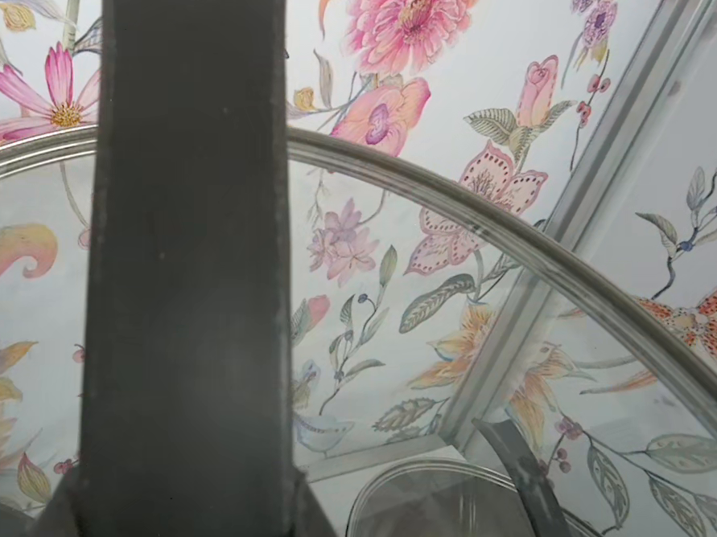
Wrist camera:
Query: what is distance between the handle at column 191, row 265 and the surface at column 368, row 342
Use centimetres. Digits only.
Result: 58.8
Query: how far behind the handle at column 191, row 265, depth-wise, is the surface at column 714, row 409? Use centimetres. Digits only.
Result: 9.5
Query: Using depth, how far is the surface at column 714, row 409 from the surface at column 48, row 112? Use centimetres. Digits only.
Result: 33.5
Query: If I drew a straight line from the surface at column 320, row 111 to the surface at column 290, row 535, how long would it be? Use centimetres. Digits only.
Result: 40.3
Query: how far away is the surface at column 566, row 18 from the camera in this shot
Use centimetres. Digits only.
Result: 57.4
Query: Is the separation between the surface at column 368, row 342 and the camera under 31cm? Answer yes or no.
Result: no
